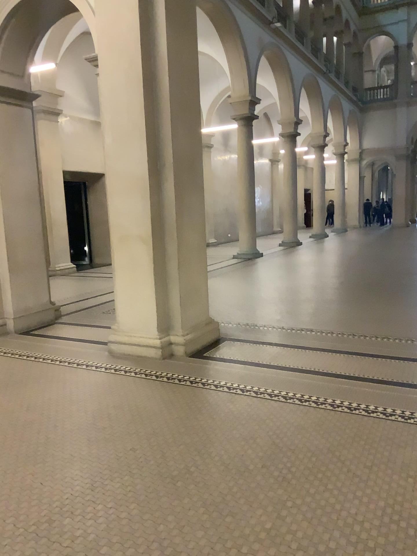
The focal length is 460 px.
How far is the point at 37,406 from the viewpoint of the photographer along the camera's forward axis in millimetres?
3703

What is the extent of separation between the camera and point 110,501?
8.05 feet

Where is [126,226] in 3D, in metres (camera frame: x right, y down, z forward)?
(-0.86, -0.49, 4.88)

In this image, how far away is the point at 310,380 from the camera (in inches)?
158

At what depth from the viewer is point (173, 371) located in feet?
14.3

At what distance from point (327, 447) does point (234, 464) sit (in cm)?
62

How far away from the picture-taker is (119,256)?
4.98 metres

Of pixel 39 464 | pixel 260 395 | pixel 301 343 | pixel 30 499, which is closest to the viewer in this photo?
pixel 30 499

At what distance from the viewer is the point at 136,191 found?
188 inches

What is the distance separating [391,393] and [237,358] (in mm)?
1521

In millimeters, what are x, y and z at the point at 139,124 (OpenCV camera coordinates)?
(-705, -1522, 4738)

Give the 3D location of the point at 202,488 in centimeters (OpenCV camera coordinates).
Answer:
(-3, 119, 253)

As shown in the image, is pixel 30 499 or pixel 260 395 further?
pixel 260 395

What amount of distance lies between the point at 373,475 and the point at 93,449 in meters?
1.71

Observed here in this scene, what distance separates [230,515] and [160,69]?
13.5ft

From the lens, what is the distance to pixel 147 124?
15.6 ft

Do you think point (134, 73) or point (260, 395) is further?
point (134, 73)

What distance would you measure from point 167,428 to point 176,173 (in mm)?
2693

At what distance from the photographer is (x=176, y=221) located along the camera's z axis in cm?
494

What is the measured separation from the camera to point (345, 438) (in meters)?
2.99

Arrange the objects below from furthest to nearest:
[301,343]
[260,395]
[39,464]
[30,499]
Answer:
[301,343]
[260,395]
[39,464]
[30,499]

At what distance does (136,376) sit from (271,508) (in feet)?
7.22

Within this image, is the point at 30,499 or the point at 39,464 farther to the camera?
the point at 39,464
